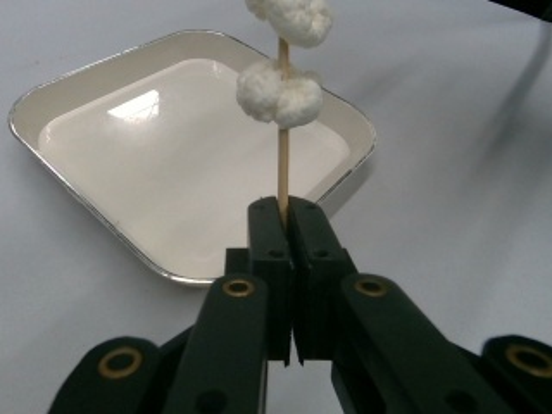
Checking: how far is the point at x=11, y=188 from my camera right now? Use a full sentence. The estimated depth of the point at x=11, y=188 from the camera is 166 mm.
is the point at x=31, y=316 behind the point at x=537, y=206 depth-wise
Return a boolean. False
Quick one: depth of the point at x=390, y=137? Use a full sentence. Along the camera's viewing axis, the point at x=390, y=137 is 245 mm out.
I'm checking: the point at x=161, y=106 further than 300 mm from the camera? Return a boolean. False
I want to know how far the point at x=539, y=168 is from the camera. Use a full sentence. The point at x=539, y=168 is at a depth of 252 mm.
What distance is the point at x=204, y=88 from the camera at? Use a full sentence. The camera sees the point at x=204, y=88 at a depth of 238 mm.
